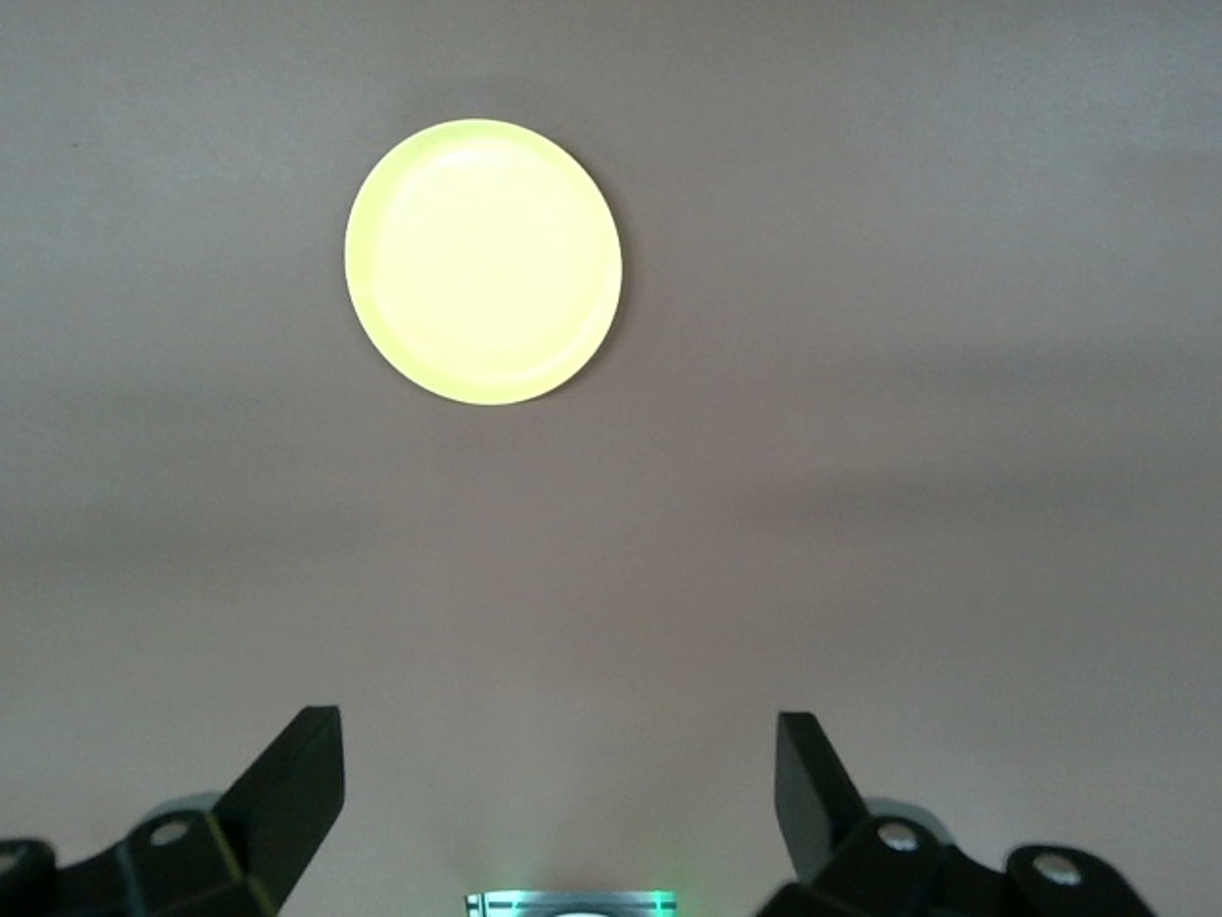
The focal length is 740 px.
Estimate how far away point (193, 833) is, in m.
0.107
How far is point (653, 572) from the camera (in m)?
0.576
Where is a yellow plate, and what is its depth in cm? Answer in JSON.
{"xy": [485, 258], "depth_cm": 50.2}
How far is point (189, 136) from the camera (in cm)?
48.4
